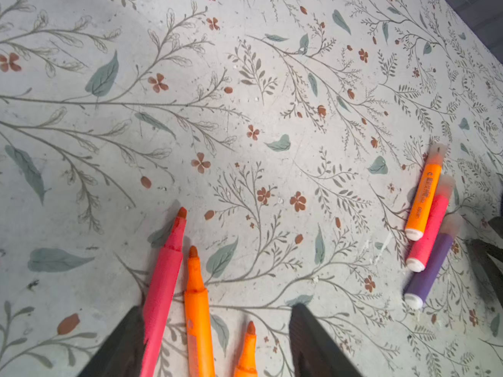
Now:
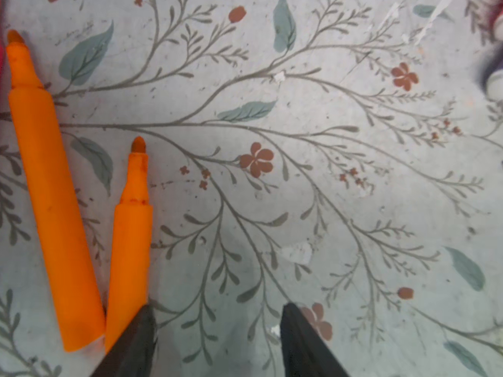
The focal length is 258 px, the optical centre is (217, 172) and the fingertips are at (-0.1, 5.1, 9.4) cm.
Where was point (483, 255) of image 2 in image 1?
out of view
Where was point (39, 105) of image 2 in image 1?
[207, 302]
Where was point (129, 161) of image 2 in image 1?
[243, 337]
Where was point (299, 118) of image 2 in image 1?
[323, 306]
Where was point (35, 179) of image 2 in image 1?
[201, 357]
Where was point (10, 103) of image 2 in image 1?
[185, 298]
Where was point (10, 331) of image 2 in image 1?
out of view
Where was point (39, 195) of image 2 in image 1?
[203, 367]
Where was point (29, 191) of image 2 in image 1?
[186, 358]
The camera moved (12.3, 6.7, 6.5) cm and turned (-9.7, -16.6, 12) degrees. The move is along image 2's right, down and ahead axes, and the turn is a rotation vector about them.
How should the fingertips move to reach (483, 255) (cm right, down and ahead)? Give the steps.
Match in image 1: out of view, so can't triangulate
Depth ~ 12.8 cm
Right of the camera ~ 13.3 cm
Down from the camera ~ 3.9 cm
Offset = (right, down, depth) - fingertips = (13.3, 3.9, 12.8) - (-0.1, 5.1, 9.4) = (13.4, -1.2, 3.4) cm
Would the fingertips close on that exact spot? no
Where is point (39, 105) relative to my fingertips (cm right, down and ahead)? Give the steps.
Match in image 1: (207, 302)
Lens distortion: small
Corrected for the turn = (207, 302) rotated by (9.7, 16.6, -12) degrees = (304, 247)
Parallax in x = 304 - 39 = 265 px
Pixels from centre = 304 - 217 = 87 px
Depth = (focal length * move right - pixels from centre * move ahead) / parallax = (258 * 12.3 - 87 * 6.5) / 265 = (3173.4 - 565.5) / 265 = 2607.9 / 265 = 9.8 cm
Right of the camera ~ -6.8 cm
Down from the camera ~ -2.4 cm
Offset = (right, down, depth) - fingertips = (-6.8, -2.4, 9.8) - (-0.1, 5.1, 9.4) = (-6.7, -7.5, 0.4) cm
Would the fingertips close on that exact spot? no
